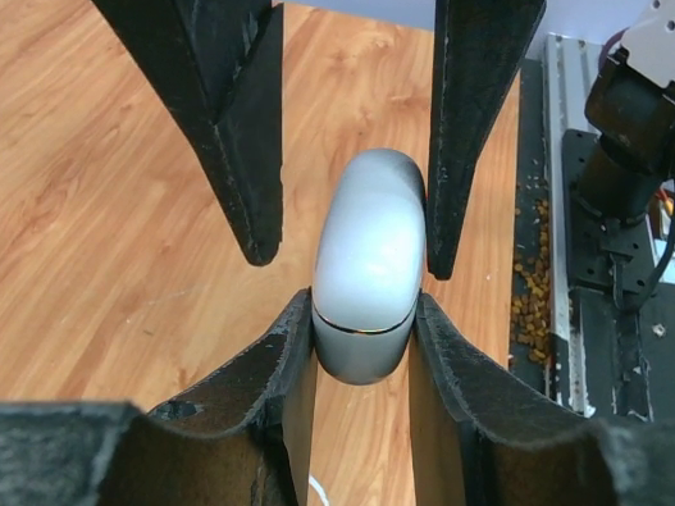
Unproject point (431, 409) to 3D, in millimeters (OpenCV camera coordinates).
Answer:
(17, 29, 102)

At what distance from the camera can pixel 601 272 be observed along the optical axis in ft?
1.412

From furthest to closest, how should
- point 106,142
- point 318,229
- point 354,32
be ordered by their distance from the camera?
point 354,32 → point 106,142 → point 318,229

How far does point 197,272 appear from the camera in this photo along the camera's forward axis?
410mm

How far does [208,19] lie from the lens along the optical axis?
0.107m

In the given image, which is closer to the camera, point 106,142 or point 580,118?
point 106,142

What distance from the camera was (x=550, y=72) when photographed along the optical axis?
2.073 ft

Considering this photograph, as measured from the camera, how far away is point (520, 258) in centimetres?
46.0

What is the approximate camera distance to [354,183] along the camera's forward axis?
0.400 ft

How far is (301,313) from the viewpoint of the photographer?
125 millimetres

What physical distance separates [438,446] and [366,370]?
0.029 meters

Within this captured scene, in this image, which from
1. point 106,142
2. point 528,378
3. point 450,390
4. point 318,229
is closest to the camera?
point 450,390

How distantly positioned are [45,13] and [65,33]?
2.09 inches

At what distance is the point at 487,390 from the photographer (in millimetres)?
85

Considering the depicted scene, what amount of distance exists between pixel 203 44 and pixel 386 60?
1.786 ft

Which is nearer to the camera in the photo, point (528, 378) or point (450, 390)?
point (450, 390)

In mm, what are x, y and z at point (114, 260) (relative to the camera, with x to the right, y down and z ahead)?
(-161, 5, 412)

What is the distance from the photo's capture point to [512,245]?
17.70 inches

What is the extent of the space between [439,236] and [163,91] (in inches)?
2.61

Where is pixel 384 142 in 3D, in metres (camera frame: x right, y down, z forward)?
(0.046, -0.105, 0.522)

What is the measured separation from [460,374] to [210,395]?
0.040m

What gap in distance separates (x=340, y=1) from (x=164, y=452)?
75.3cm
